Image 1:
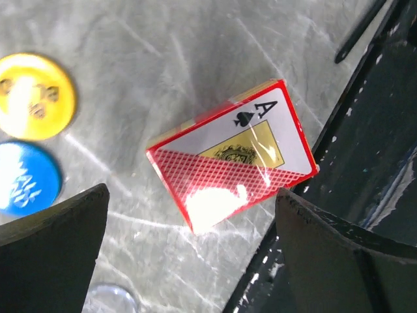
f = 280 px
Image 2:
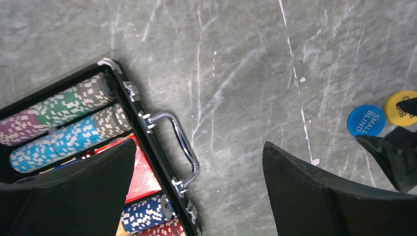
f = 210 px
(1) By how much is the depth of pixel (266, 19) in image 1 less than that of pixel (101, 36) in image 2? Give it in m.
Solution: 0.126 m
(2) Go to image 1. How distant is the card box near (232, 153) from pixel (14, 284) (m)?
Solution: about 0.123 m
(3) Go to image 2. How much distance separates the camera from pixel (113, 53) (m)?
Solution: about 0.302 m
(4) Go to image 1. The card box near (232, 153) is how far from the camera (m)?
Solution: about 0.171 m
